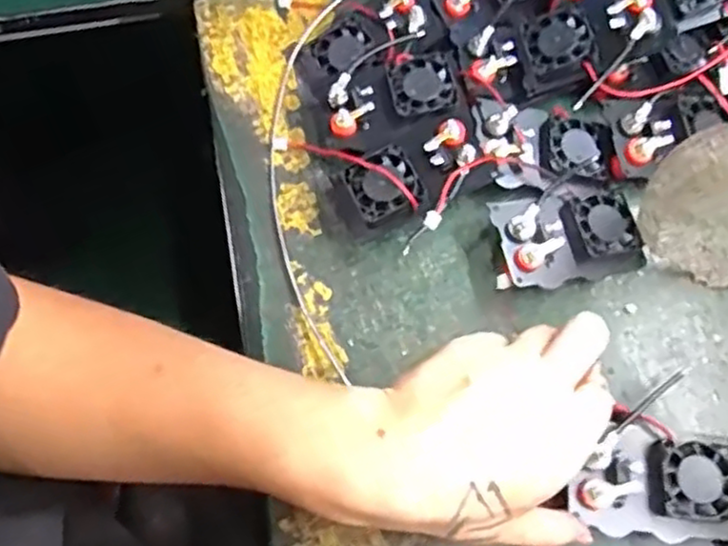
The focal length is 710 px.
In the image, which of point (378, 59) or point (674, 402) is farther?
point (378, 59)

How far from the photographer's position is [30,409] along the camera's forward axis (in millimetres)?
298

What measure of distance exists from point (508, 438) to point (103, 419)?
0.175 metres

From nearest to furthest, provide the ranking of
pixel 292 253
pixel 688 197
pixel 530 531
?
pixel 530 531
pixel 688 197
pixel 292 253

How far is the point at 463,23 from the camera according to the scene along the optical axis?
1.567ft

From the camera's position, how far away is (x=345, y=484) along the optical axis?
0.296m

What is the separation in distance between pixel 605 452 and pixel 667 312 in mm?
107

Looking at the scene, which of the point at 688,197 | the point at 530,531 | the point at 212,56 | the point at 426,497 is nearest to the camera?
the point at 426,497

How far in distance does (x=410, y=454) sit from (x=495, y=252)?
176 millimetres

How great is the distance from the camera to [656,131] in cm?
44.4

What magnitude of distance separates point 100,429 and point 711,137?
1.048 ft

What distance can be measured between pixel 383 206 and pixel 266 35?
17.0 cm

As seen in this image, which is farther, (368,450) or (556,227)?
(556,227)

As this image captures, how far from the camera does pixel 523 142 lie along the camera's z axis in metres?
0.443

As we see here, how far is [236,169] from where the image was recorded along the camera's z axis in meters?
0.464

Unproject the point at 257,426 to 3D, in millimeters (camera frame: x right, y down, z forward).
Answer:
(-44, 63, 295)

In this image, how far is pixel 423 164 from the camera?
1.408ft

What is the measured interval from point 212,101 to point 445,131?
0.524 ft

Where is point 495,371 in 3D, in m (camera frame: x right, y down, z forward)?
(0.061, 0.045, 0.330)

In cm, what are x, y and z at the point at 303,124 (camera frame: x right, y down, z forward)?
(-4.0, -9.8, 47.1)

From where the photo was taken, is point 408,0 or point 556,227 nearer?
point 556,227

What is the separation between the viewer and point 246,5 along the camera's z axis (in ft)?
1.681

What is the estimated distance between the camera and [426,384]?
0.324 m
